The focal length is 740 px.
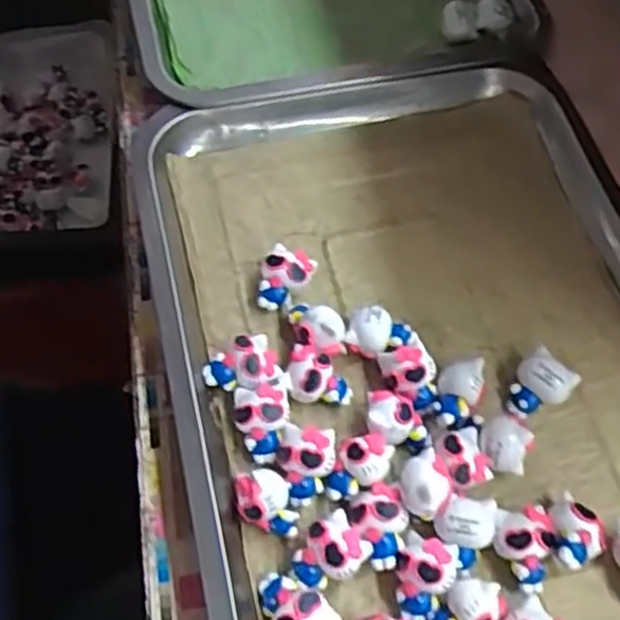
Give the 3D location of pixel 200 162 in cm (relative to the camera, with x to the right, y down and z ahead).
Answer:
(-6.4, -8.6, 42.8)

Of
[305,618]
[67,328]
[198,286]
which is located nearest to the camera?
[305,618]

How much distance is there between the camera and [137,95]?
0.45 m

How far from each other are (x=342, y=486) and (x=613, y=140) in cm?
26.2

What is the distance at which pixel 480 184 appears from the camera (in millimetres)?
434

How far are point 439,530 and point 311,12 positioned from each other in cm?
35.6

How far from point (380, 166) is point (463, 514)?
204 mm

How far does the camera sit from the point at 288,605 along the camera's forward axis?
308mm

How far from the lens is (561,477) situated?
1.181 ft

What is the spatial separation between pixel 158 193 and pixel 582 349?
24.4 cm

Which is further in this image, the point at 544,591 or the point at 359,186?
the point at 359,186

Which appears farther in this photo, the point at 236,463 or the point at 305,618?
the point at 236,463

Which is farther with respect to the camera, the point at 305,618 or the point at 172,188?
the point at 172,188

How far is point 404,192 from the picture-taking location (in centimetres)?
42.8

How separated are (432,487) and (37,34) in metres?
0.65

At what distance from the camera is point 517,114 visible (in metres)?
0.45

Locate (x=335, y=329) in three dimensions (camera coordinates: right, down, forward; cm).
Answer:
(1.2, 0.9, 36.2)

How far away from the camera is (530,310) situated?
0.40 meters

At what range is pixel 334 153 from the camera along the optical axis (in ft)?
1.43

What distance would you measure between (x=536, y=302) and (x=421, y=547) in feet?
0.48

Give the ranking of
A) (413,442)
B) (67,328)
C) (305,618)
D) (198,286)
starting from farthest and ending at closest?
(67,328), (198,286), (413,442), (305,618)

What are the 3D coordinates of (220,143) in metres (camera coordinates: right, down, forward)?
(-0.052, -0.097, 0.427)

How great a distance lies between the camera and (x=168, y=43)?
1.522ft
